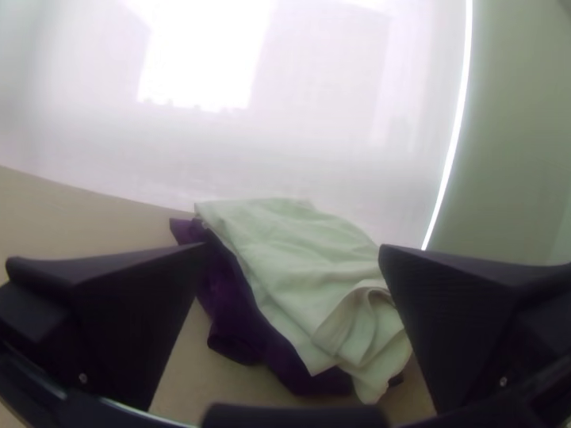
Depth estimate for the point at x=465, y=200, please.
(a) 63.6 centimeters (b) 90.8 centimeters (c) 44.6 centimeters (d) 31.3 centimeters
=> a
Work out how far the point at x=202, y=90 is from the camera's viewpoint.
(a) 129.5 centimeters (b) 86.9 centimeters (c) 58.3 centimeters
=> c
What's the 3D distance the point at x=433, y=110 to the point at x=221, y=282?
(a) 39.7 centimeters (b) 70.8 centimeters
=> b
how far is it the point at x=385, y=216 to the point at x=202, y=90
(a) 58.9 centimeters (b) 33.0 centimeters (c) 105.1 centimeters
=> a
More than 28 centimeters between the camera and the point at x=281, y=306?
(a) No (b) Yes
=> a
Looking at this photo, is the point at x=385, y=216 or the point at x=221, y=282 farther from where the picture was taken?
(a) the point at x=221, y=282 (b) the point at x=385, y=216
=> b
